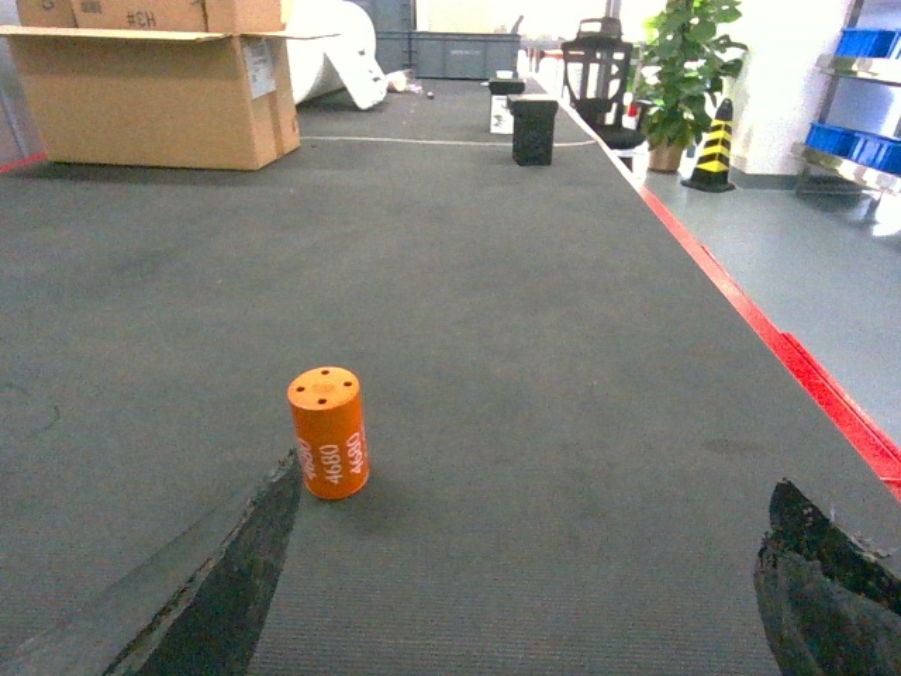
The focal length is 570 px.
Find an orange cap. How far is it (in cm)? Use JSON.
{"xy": [327, 433], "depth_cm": 35.1}
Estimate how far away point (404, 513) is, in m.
0.38
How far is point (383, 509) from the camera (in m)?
0.38
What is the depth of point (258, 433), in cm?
44.0
